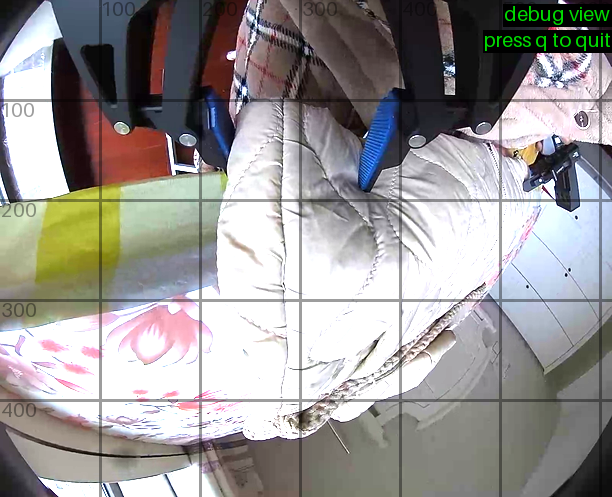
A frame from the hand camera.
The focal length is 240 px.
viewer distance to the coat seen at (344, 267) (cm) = 8.2
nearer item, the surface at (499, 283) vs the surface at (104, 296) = surface at (104, 296)
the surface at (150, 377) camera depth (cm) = 9.2
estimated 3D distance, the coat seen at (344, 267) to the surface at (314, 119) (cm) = 5.7
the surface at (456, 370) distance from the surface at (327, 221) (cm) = 186.1
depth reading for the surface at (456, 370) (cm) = 126.9
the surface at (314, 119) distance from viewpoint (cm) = 8.1
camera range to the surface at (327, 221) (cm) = 7.9
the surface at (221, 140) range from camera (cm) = 7.4
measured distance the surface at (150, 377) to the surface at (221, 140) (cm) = 12.3
